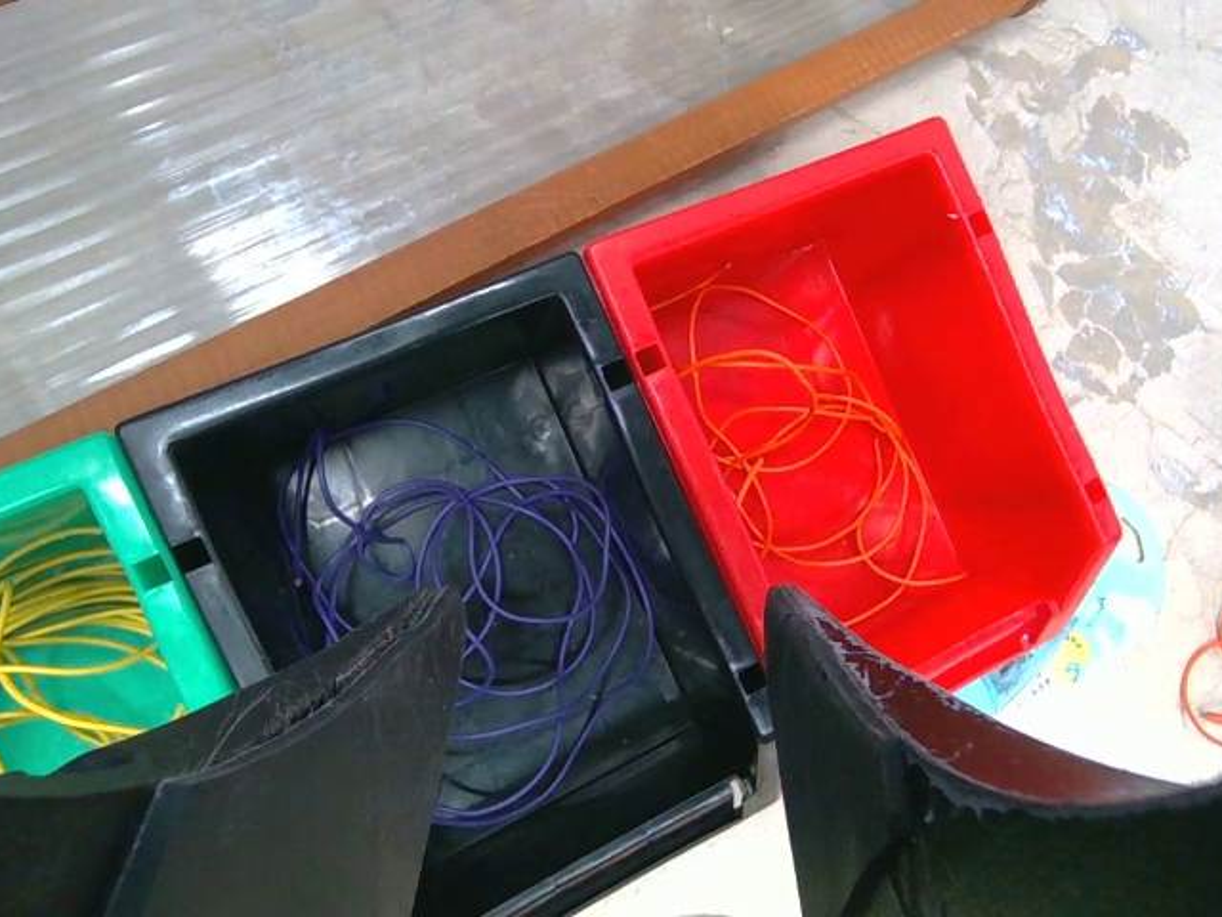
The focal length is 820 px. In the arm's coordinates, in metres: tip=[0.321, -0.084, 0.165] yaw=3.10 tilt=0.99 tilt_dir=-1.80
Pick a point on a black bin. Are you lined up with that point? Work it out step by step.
Black bin: at (655, 763)
Spot straight below the gripper: (517, 591)
Gap right in the picture: about 0.047 m
Gap up in the picture: about -0.058 m
Picture right, in the arm's axes = (cos(yaw), sin(yaw)) = (cos(3.10), sin(3.10)) = (-0.999, 0.042)
Picture up, in the arm's axes = (-sin(yaw), cos(yaw)) = (-0.042, -0.999)
Move = gap right * picture right + gap up * picture up = 0.047 * (-0.999, 0.042) + (-0.058) * (-0.042, -0.999) = (-0.045, 0.060) m
New position = tip + move = (0.321, -0.084) + (-0.045, 0.060) = (0.276, -0.024) m
Distance to move = sqrt((-0.045)^2 + 0.060^2) = 0.075 m
Lined up (within 0.02 m)? 0.075 >= 0.02, so no
